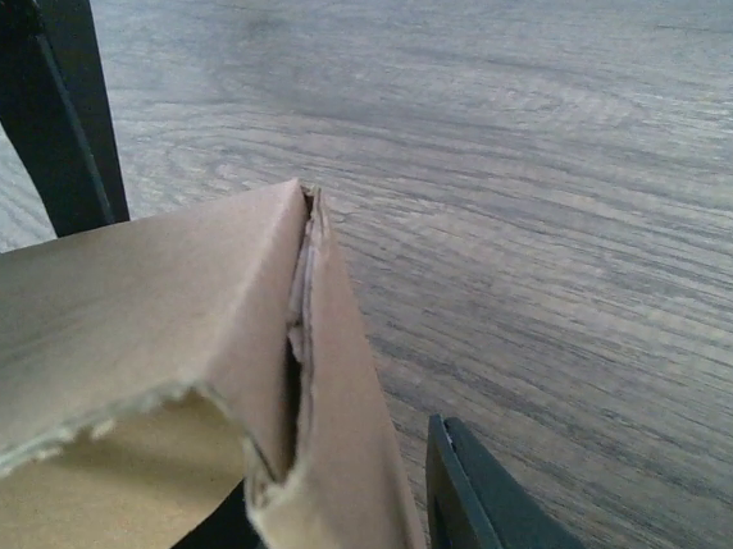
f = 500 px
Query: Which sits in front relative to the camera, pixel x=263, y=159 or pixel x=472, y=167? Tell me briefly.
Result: Pixel x=472, y=167 is closest.
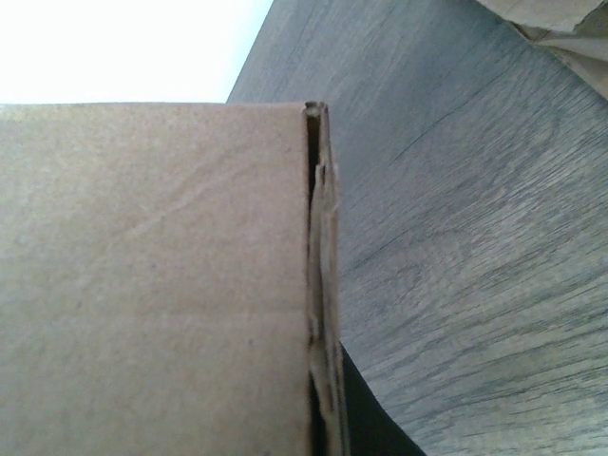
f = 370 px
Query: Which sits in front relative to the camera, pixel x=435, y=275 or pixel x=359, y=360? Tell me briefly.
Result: Pixel x=435, y=275 is closest.
